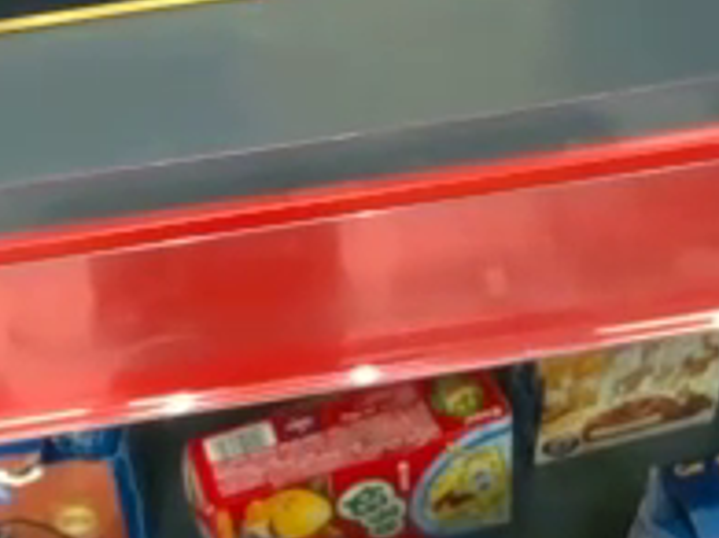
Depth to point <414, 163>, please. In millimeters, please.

The camera is 197 millimeters from point <414, 163>.

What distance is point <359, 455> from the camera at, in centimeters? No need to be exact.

47 centimeters or so.

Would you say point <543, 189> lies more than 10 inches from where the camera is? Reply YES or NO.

NO.

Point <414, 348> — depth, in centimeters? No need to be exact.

I'd say 20 centimeters.

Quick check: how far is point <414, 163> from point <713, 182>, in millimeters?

I get 49 millimeters.

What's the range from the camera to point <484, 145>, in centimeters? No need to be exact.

Approximately 20 centimeters.

